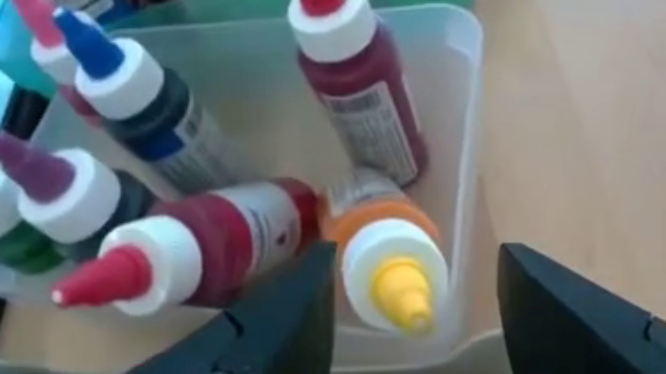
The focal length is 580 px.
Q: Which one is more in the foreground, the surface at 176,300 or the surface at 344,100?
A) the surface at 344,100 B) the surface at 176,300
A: B)
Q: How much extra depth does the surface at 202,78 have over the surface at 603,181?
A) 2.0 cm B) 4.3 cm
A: B)
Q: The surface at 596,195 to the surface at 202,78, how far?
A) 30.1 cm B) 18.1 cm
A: B)
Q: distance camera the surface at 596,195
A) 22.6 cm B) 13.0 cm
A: A)
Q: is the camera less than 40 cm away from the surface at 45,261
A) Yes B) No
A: A)
